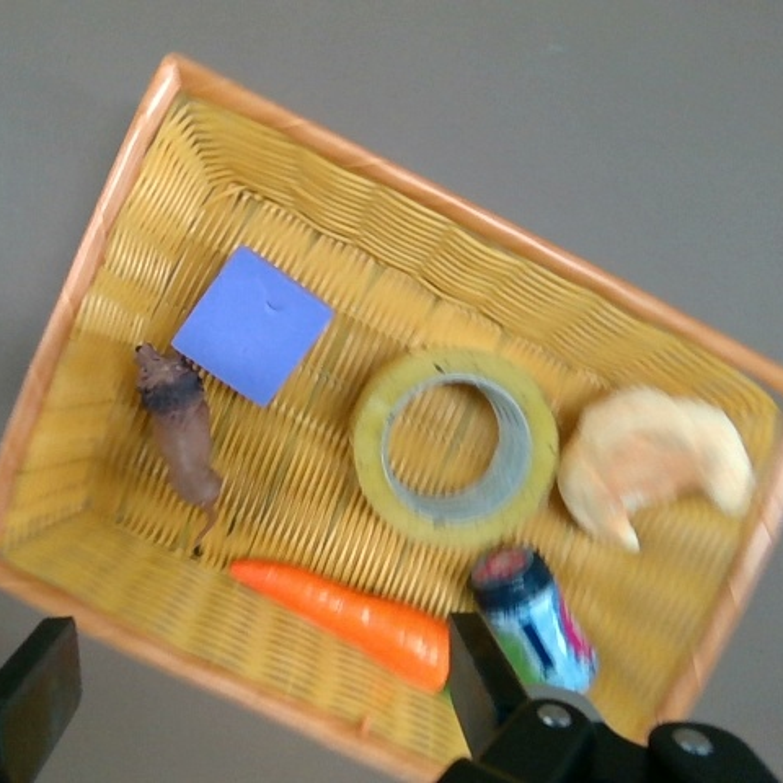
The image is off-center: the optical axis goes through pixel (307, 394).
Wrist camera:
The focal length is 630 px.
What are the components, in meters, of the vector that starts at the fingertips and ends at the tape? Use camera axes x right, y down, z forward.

0.102, 0.009, 0.186

